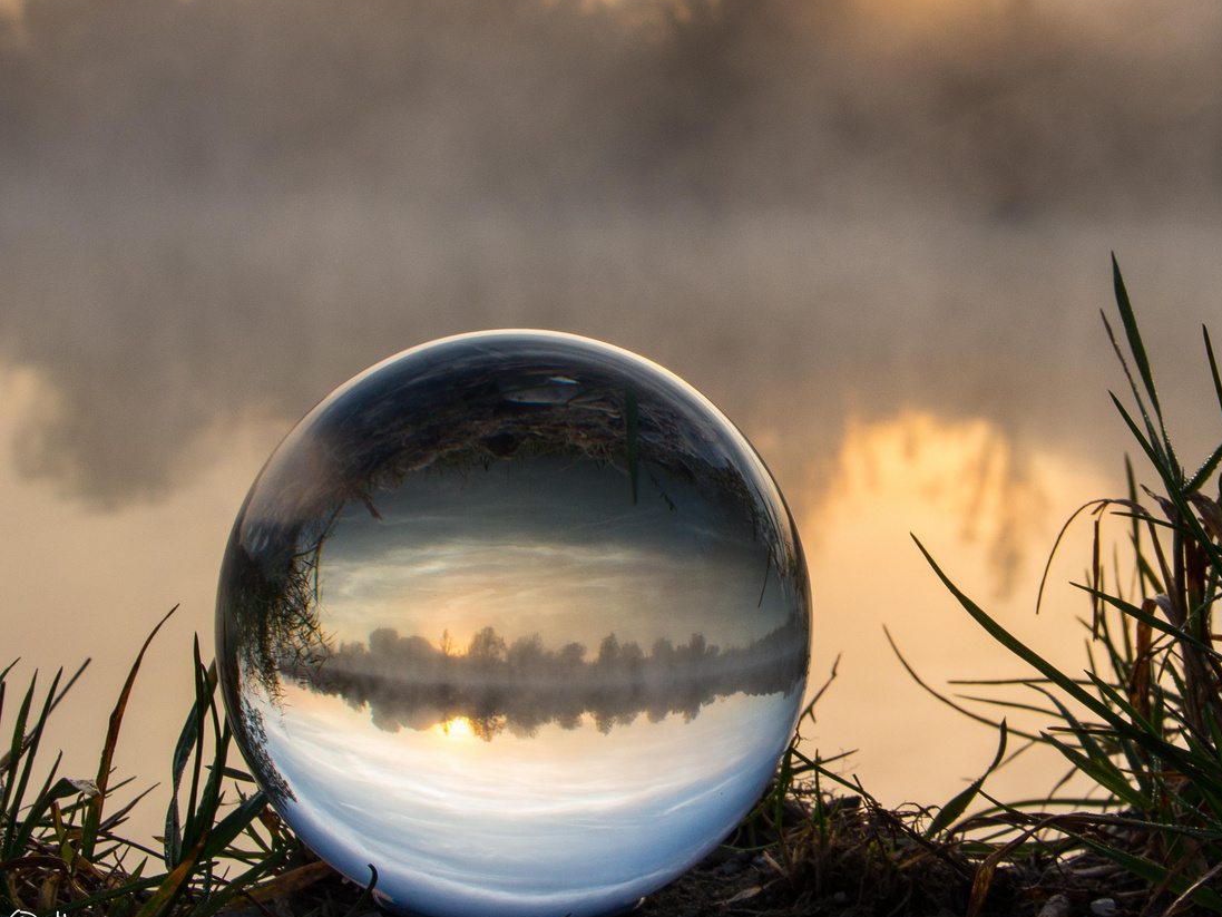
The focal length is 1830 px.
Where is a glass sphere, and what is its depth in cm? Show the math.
Pixel: (515, 628)
Opposite edges: (381, 903), (645, 359)
Apparent size = √((645 − 381)² + (903 − 359)²) = 605 px
Actual size ≈ 8.0 cm
Depth = focal length × actual size / apparent size = 1830 × 8.0 / 605 = 24.2 cm
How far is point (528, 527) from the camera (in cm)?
23.6
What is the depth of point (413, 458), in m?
0.245
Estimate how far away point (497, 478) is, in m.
0.241
